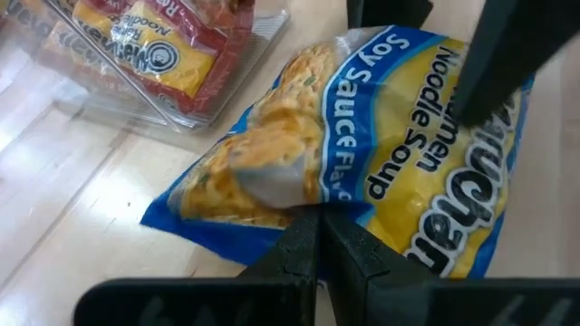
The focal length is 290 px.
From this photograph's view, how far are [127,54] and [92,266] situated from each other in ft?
0.401

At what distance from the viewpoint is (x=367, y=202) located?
0.309 ft

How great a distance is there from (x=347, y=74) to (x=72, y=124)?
0.223 metres

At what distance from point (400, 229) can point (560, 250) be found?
5.9cm

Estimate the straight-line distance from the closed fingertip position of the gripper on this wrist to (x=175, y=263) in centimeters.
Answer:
7.3

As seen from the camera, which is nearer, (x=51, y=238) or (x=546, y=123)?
(x=546, y=123)

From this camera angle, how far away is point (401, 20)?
15.3 cm

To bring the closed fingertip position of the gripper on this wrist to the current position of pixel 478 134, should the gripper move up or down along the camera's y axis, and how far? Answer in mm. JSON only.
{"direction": "up", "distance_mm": 30}

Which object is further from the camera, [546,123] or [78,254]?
[78,254]

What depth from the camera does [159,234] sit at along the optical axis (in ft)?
0.476

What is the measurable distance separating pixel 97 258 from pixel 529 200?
195mm

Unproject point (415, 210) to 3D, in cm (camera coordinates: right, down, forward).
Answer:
(3.8, 1.4, 9.0)

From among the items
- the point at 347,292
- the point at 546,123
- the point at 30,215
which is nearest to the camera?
the point at 347,292

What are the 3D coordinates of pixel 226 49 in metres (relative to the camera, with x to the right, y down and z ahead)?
(-0.043, -0.074, 0.187)

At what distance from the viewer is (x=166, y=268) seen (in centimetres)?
13.3

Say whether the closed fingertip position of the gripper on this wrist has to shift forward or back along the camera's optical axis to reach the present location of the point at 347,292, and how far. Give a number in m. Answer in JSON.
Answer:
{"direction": "back", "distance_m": 0.038}

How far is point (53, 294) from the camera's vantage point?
14.1cm

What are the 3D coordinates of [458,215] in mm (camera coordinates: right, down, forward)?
(52, 15, 91)

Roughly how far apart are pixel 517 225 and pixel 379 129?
2.54 inches

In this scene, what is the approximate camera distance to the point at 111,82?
0.189 meters

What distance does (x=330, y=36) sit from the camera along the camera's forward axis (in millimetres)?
200

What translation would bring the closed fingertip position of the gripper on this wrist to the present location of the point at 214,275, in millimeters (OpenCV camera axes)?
(-44, 28, 16)

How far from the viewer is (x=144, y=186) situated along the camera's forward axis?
166 millimetres

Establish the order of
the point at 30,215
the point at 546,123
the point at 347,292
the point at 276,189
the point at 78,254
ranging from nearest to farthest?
the point at 347,292
the point at 276,189
the point at 546,123
the point at 78,254
the point at 30,215

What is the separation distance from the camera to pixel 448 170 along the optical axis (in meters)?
0.094

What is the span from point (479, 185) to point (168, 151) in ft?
0.526

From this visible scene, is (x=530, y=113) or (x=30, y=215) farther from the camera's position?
(x=30, y=215)
